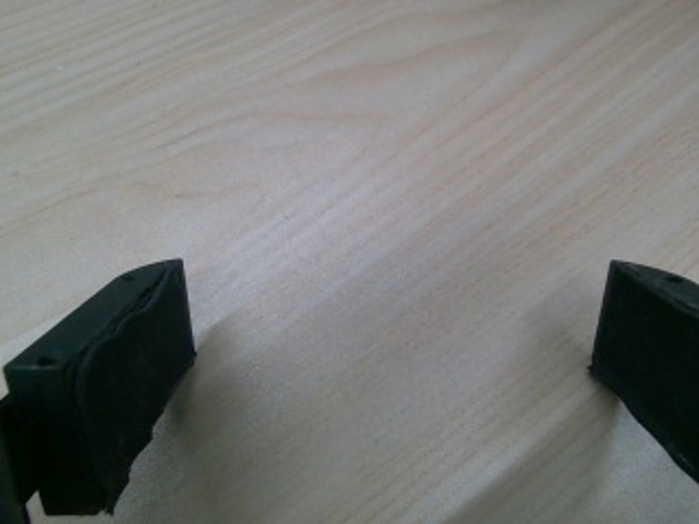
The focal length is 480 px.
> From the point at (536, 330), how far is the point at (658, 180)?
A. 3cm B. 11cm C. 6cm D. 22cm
C
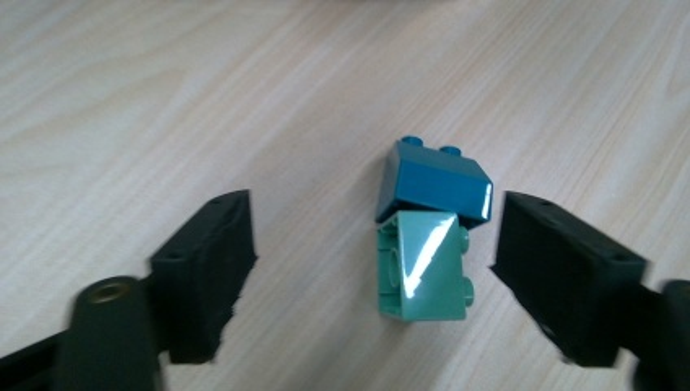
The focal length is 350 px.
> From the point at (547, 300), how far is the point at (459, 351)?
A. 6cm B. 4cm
A
